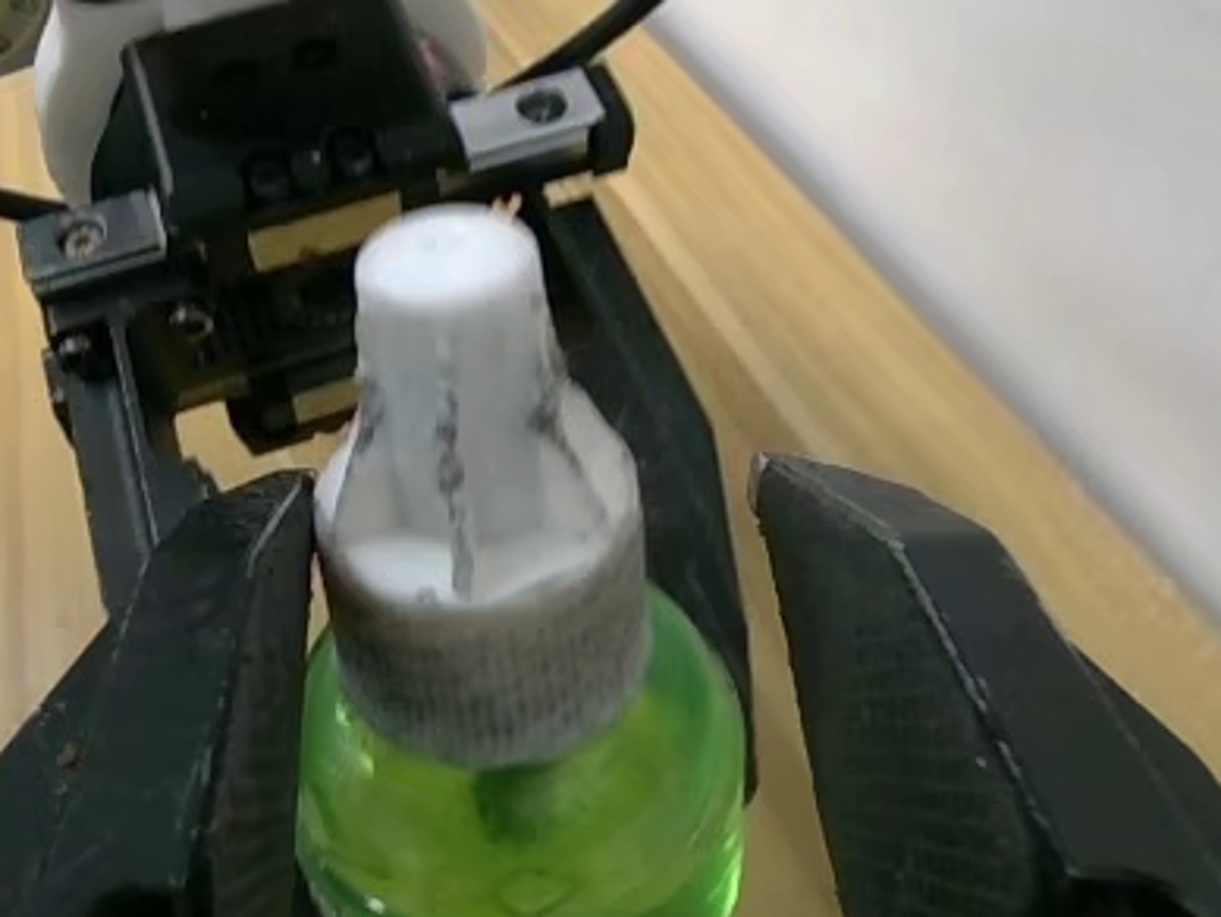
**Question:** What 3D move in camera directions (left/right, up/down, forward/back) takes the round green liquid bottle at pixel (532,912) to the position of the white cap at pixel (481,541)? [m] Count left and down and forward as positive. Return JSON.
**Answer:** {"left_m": 0.005, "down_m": -0.033, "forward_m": -0.015}

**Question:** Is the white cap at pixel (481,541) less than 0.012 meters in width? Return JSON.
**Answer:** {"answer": false}

